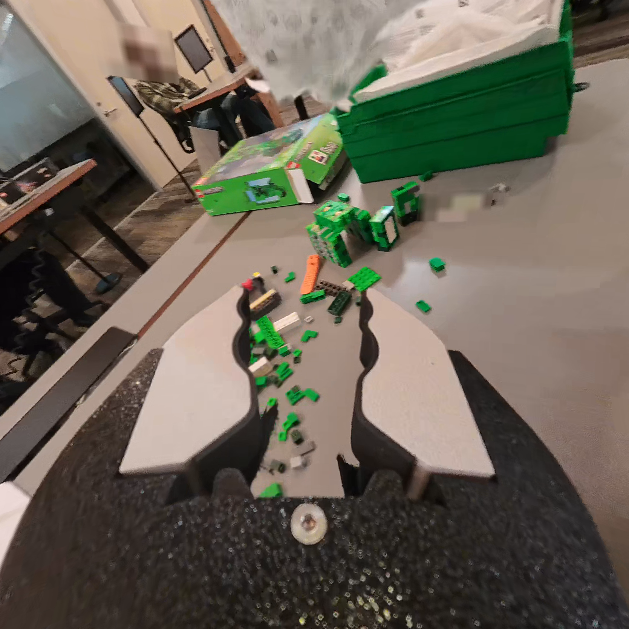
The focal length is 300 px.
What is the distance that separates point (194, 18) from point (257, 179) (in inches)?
206.86

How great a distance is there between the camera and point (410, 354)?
91 mm

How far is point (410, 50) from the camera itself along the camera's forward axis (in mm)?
400

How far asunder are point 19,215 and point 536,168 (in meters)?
1.750

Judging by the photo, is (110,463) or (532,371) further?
(532,371)

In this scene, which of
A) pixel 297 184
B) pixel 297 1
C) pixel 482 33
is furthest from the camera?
pixel 297 184

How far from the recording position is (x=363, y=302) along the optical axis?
12.4 cm

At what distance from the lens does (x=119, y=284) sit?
247.1 cm

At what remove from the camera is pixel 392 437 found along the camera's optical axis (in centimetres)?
6.8

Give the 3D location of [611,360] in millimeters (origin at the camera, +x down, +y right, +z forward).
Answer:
(35, 223, 236)

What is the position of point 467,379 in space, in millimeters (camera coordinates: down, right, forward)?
(18, 41, 84)

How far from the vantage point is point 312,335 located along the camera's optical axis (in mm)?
357

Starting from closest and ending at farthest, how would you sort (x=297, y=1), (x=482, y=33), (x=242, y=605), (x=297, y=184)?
(x=242, y=605) < (x=297, y=1) < (x=482, y=33) < (x=297, y=184)

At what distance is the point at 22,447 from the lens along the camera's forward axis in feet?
1.383

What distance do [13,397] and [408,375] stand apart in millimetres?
2124

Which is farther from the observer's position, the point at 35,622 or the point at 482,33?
the point at 482,33

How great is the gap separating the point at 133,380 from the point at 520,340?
0.296m

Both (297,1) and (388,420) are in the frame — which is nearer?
(388,420)

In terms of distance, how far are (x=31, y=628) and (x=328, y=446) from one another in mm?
246

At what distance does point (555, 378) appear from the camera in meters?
0.241

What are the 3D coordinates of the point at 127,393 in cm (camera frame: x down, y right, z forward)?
(2.0, -4.8, 7.5)

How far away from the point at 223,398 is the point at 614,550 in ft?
0.796

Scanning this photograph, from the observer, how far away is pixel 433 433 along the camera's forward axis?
0.069m
